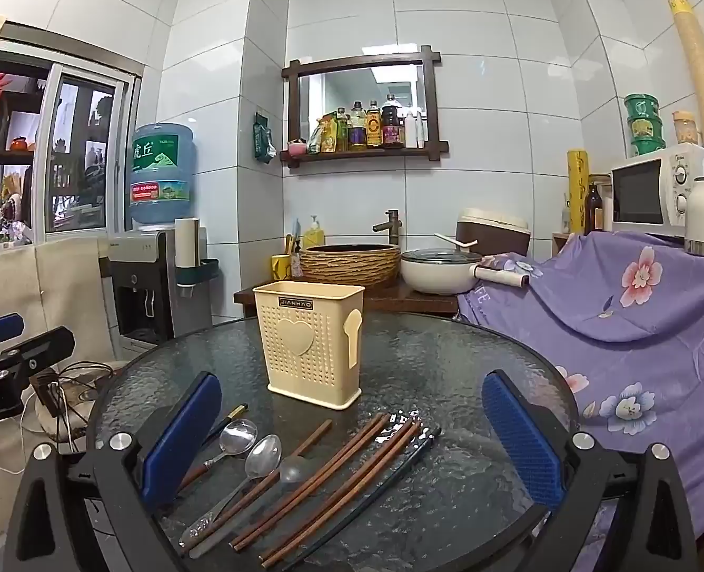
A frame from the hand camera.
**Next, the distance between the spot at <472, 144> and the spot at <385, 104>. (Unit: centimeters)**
42.8 cm

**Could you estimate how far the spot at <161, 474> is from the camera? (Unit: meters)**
The spot at <161, 474> sits about 0.067 m away.

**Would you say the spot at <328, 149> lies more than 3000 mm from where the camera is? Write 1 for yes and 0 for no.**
0

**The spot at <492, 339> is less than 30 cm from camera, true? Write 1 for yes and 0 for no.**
0

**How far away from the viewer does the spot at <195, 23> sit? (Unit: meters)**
I'd estimate 1.048 m.

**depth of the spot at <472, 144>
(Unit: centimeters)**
The camera is 129.0 cm from the spot at <472, 144>.

